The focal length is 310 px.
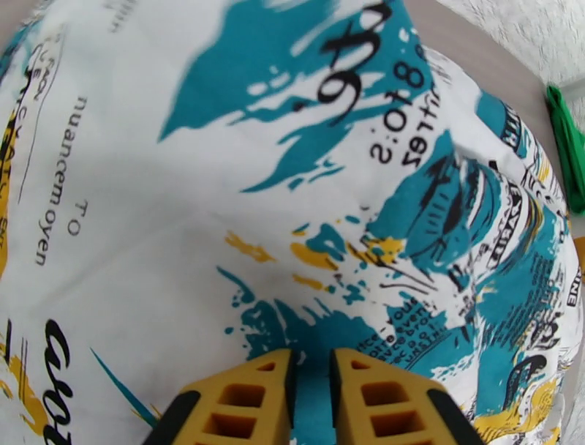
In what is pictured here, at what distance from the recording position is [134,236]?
75 mm

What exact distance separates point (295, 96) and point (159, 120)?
0.142ft

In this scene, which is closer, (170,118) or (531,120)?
(170,118)

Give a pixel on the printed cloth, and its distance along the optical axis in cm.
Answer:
(219, 182), 8.6 cm

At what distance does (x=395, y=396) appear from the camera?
67 millimetres

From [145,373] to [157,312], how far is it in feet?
0.065

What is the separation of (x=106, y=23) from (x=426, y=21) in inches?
8.58

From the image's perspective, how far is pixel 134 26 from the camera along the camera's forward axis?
0.266ft

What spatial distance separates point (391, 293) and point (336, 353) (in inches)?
1.06

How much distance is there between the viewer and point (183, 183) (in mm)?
82

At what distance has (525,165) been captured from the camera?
15.0 cm

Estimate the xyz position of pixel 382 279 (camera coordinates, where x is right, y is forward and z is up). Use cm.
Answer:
(2.6, 9.5, -2.0)

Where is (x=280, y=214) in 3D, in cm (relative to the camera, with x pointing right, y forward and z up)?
(-0.6, 9.1, 0.1)

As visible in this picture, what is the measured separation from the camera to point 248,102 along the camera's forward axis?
0.090 metres

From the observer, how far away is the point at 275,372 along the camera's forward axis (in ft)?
0.239

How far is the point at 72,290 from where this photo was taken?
0.209 ft

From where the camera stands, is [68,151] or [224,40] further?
[224,40]

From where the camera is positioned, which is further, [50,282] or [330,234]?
[330,234]
